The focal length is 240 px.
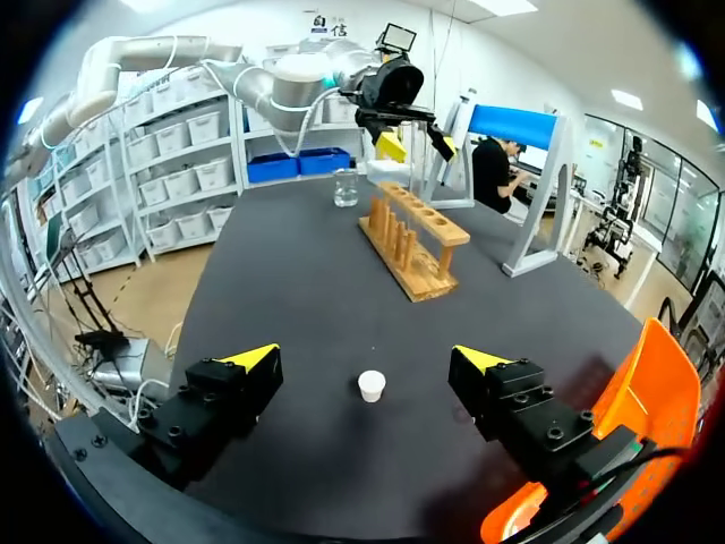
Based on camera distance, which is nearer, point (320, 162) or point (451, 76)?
point (320, 162)

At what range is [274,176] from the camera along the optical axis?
1726mm

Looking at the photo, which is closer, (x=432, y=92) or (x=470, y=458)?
(x=470, y=458)

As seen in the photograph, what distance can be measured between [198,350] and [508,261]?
1.483 ft

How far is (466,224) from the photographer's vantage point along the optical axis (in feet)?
1.61

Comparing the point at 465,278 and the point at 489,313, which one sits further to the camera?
the point at 465,278

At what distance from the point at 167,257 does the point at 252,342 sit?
7.822ft

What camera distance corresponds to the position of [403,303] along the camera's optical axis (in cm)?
29.1

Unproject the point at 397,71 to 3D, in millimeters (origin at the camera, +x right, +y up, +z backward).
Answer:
(41, 266, -250)

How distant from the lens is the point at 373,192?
26.47 inches

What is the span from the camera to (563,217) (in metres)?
0.32

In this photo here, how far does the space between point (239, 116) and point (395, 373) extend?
1.99 m

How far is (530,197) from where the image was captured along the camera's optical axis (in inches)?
102.63

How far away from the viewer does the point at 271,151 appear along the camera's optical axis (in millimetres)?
2092

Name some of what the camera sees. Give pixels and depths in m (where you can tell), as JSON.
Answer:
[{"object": "stopper", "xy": [370, 387], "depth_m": 0.171}, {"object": "glass beaker", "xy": [346, 187]}]

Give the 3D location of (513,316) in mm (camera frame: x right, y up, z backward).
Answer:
(188, -67, -261)

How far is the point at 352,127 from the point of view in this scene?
173.2cm

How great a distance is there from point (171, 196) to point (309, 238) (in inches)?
79.11
